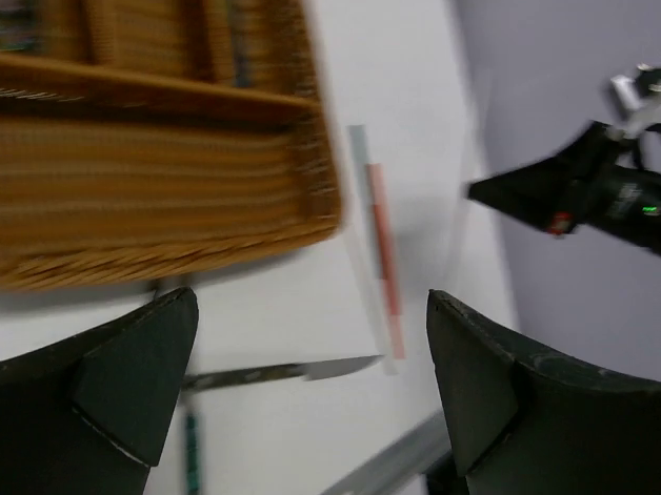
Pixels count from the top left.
Q1. distance camera the surface at column 142, row 52
In centimeters, please.
A1. 33.0 cm

Q2. depth of the surface at column 33, row 357
In centimeters, please.
A2. 8.2 cm

Q3. Between the surface at column 269, row 335 and the surface at column 56, row 248, what's closest to the camera?
A3. The surface at column 56, row 248

Q4. Compare the surface at column 262, row 296 with the surface at column 97, row 242: which one is closer to the camera?
A4. The surface at column 97, row 242

Q5. how far apart the surface at column 33, row 357 and the surface at column 56, row 248
In centimeters, please.
A5. 22.2 cm

Q6. Checking: how far is the surface at column 628, row 186 from my camera right now, in centimeters?
A6. 33.0 cm

Q7. What distance is there between the surface at column 97, row 242 and the surface at column 262, row 296, in centimeters?
A7. 14.8 cm

Q8. Estimate the true distance between the surface at column 628, row 186 and the surface at column 142, row 52. In centimeters, please.
A8. 40.5 cm

